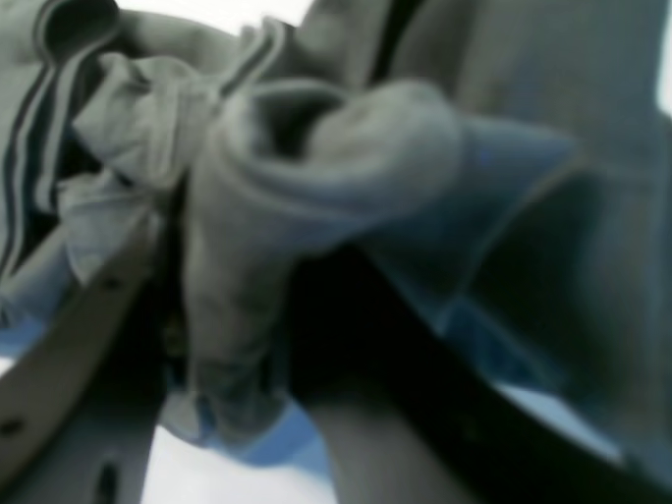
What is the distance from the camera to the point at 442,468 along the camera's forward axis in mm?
55

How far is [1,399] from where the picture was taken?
0.054 meters

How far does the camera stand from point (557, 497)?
0.173 feet

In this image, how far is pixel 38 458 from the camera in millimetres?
46

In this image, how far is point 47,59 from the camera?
169 mm

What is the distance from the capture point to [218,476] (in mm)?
195
